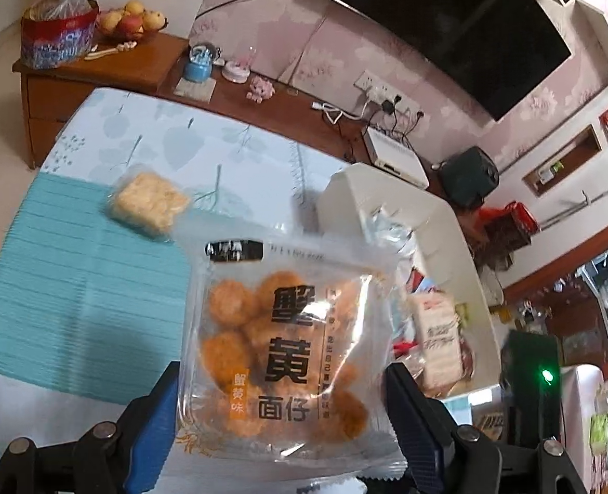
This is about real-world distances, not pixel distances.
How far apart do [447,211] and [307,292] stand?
1.566 feet

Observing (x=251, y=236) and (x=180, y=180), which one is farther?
(x=180, y=180)

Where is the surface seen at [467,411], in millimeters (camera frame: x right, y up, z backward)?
(272, -254, -417)

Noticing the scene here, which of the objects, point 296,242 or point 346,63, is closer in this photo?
point 296,242

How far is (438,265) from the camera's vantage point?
0.52 meters

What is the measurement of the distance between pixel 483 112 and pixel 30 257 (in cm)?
179.7

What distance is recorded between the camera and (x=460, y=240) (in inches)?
19.12

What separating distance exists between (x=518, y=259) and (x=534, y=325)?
0.82m

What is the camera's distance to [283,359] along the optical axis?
0.359ft

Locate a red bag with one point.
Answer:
(59, 37)

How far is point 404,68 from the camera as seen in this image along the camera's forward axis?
1.21 metres

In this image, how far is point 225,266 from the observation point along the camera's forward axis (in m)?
0.12

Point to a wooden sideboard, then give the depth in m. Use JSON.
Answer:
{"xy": [76, 83], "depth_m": 0.653}

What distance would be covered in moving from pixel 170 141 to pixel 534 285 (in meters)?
2.17

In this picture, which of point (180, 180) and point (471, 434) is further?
point (180, 180)

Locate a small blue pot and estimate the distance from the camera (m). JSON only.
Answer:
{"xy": [198, 68], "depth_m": 0.946}

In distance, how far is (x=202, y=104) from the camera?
93.6 centimetres

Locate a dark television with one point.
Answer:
(446, 10)

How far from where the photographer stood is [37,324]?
0.20m

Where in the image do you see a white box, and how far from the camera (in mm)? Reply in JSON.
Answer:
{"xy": [394, 154], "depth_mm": 1339}

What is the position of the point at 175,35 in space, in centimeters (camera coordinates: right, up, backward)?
(-45.6, 82.0, -94.3)

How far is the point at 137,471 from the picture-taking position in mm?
58
